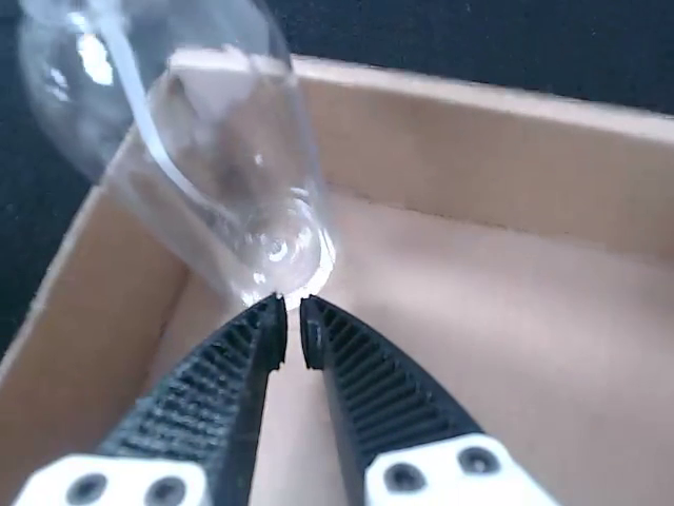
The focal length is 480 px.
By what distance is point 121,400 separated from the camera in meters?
0.149

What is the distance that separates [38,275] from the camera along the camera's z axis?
0.162 metres

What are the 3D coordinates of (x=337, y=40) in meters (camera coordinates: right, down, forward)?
(0.003, -0.078, 0.182)

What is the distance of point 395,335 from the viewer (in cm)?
14.0

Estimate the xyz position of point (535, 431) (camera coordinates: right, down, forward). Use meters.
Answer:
(0.054, 0.048, 0.126)

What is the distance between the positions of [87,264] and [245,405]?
6.2 cm

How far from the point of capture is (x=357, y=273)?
14.8 centimetres

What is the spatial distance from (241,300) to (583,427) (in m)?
0.103

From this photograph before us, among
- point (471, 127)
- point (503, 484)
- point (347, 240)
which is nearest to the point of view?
point (503, 484)

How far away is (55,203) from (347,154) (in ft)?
0.355

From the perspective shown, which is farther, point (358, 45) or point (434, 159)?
point (358, 45)

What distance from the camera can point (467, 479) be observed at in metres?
0.075

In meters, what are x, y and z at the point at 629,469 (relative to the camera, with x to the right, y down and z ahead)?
(0.075, 0.056, 0.120)

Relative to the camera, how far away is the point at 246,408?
0.318ft

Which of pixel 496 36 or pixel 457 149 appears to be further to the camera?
pixel 496 36

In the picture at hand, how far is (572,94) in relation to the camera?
0.160 m

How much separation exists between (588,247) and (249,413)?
10.7cm

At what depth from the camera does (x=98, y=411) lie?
5.58 inches

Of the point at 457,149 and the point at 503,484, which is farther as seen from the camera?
the point at 457,149

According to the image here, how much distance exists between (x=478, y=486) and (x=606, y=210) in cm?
8.4

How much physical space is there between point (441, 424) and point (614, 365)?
0.068 meters

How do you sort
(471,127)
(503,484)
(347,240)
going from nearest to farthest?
(503,484), (471,127), (347,240)

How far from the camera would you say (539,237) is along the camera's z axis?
0.472ft
